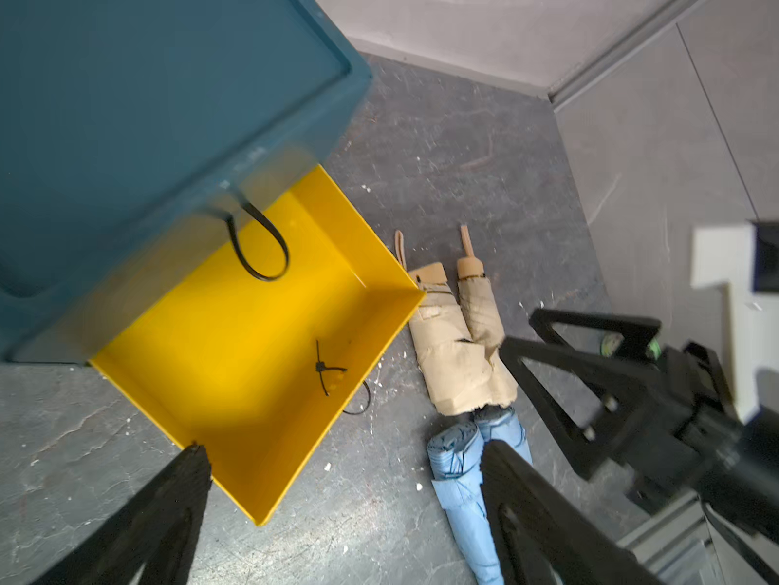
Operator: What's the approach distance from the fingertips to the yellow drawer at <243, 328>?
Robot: Approximately 154 mm.
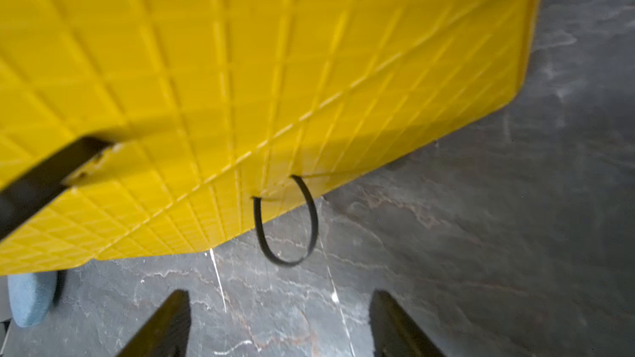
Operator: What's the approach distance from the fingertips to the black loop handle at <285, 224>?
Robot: Approximately 61 mm.
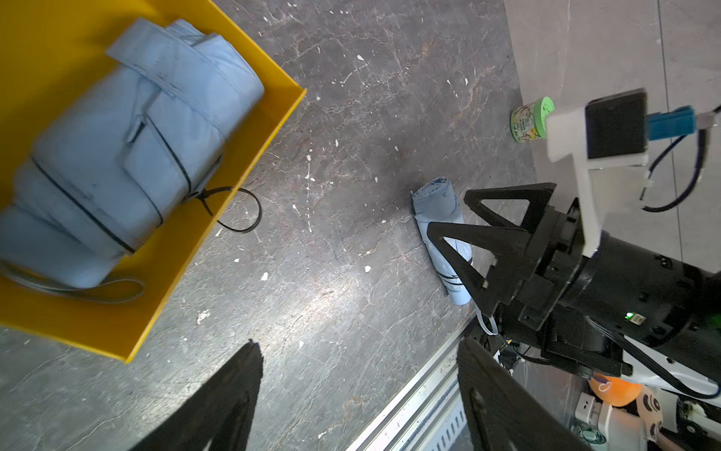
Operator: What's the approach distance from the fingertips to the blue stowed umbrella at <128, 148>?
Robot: Approximately 80 mm.
